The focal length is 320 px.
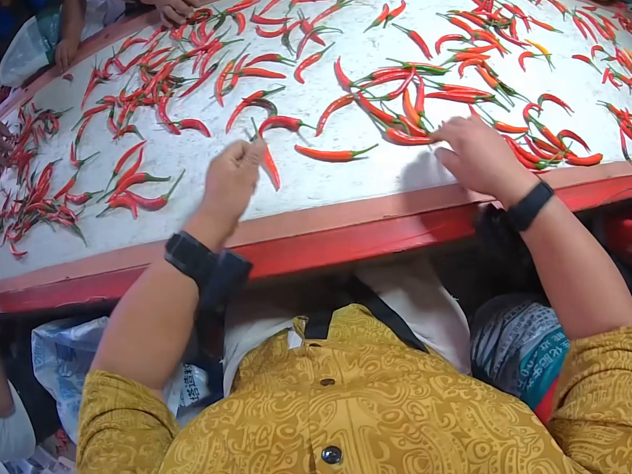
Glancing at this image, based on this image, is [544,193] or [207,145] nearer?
[544,193]

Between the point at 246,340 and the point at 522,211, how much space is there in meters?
0.42

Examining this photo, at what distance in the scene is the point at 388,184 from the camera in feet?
1.34

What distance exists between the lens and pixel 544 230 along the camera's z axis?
0.825ft

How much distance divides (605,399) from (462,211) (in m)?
0.29

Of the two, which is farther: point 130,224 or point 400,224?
point 130,224

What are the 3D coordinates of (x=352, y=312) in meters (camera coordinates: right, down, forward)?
(0.048, 0.101, 0.418)

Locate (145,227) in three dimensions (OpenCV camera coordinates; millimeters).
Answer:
(-258, -13, 433)

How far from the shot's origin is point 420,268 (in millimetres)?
487

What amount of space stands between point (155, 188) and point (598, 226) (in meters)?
0.84

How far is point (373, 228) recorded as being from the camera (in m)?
0.39

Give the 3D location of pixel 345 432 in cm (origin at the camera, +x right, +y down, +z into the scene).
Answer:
(1.5, 12.7, 18.0)

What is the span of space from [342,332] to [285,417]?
0.19 meters

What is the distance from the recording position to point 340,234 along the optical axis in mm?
389

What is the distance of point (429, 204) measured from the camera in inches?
15.47

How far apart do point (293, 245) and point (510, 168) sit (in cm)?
26.6

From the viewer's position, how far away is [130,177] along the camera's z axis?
45.1 centimetres

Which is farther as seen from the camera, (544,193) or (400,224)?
(400,224)

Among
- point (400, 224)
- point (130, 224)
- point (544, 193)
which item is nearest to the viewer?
point (544, 193)

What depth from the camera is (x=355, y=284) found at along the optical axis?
0.48 m

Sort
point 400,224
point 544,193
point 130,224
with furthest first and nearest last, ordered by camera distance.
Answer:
point 130,224
point 400,224
point 544,193

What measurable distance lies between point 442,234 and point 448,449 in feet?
0.88

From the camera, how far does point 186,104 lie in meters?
0.48
